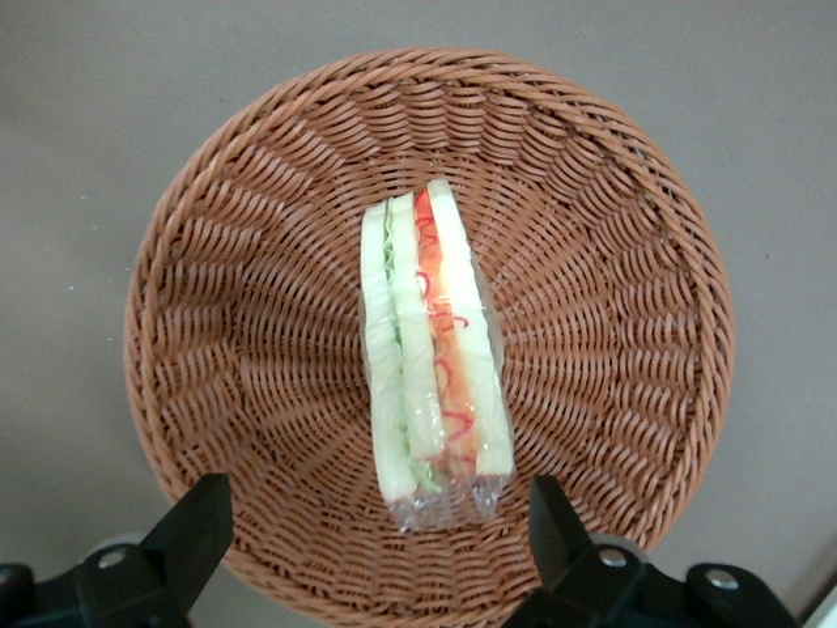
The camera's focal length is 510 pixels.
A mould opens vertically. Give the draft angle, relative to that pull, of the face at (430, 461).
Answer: Around 73 degrees
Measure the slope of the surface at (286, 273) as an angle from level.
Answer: Around 2 degrees
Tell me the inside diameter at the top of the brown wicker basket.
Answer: Around 27.1cm
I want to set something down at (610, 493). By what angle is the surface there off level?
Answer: Around 60 degrees
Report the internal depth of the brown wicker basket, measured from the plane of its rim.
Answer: Around 4.5cm
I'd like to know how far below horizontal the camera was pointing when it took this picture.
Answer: Around 83 degrees
